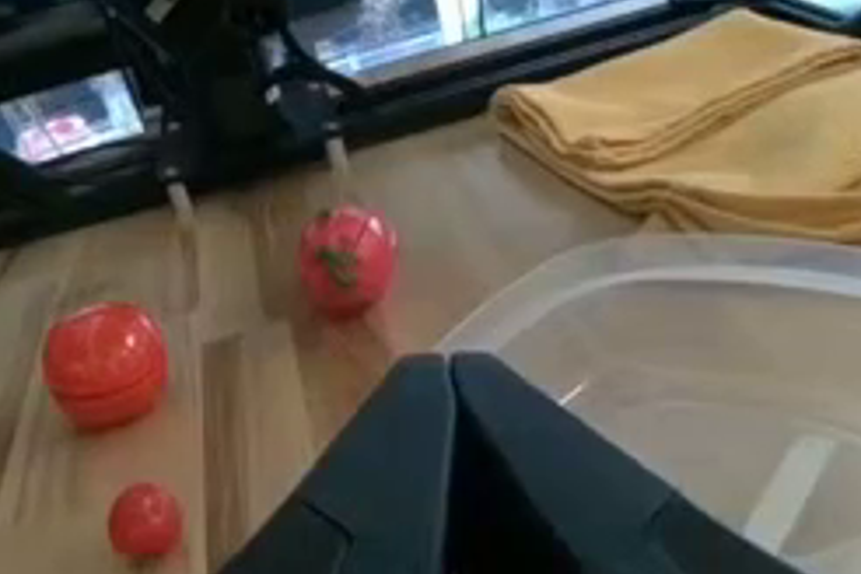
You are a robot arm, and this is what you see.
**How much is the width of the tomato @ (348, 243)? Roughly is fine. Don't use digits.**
five centimetres

